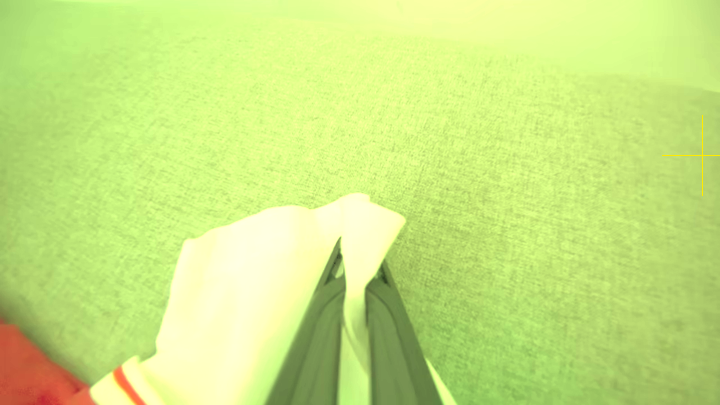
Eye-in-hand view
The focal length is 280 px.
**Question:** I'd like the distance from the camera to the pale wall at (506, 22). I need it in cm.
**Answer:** In this image, the depth of the pale wall at (506, 22) is roughly 30.4cm.

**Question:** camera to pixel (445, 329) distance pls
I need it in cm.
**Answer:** From where the picture was taken, pixel (445, 329) is about 11.0cm away.

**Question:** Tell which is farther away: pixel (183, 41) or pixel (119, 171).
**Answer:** Given pixel (183, 41) and pixel (119, 171), the farther one from the lens is pixel (183, 41).

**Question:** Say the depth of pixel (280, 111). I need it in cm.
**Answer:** The distance from the camera to pixel (280, 111) is 16.4cm.

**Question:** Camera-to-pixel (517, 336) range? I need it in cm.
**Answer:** Along the camera's viewing axis, pixel (517, 336) is 10.8cm out.

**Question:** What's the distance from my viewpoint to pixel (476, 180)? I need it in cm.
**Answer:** The distance from the camera to pixel (476, 180) is 13.6cm.

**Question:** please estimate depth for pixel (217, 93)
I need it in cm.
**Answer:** The estimated depth of pixel (217, 93) from the camera is 17.5cm.

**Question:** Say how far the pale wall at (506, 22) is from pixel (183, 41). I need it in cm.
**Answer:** In the real scene, the pale wall at (506, 22) and pixel (183, 41) are separated by 32.6cm, point to point.

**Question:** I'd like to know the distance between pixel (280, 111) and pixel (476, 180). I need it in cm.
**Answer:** The estimated distance from pixel (476, 180) to pixel (280, 111) is 11.7cm.

